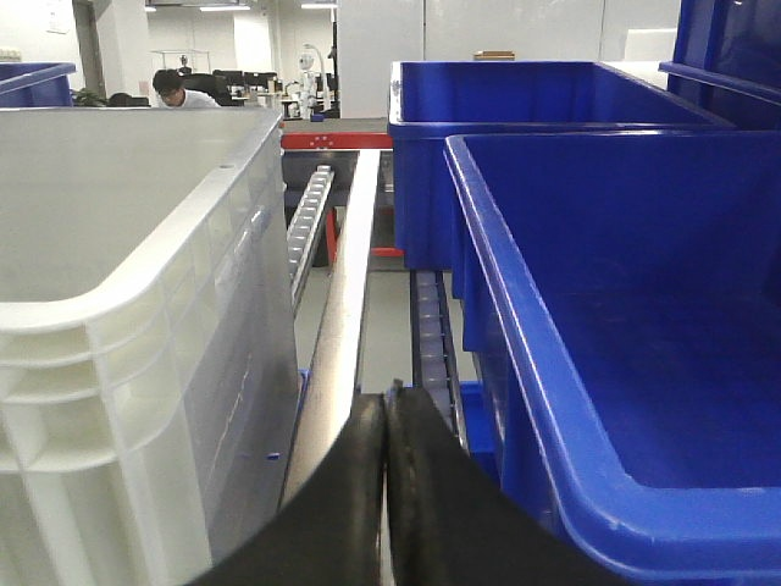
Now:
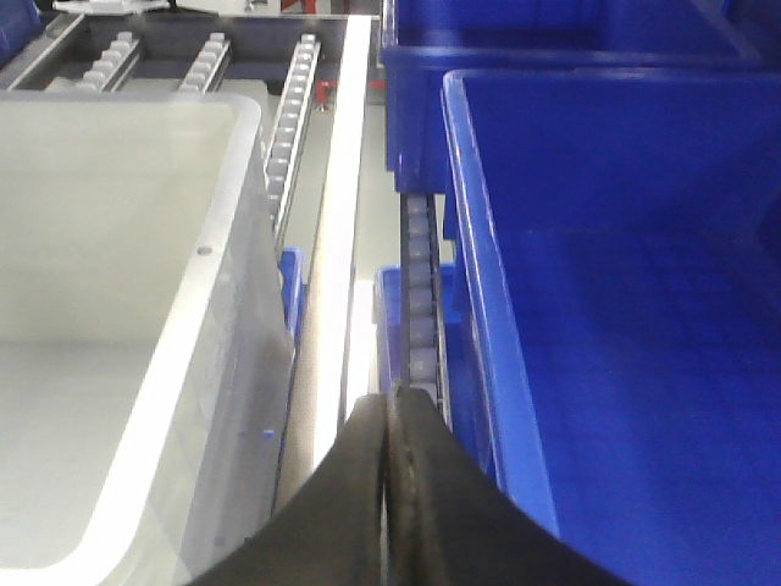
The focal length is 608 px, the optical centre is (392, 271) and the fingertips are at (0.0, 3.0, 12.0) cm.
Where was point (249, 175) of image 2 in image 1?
[268, 142]
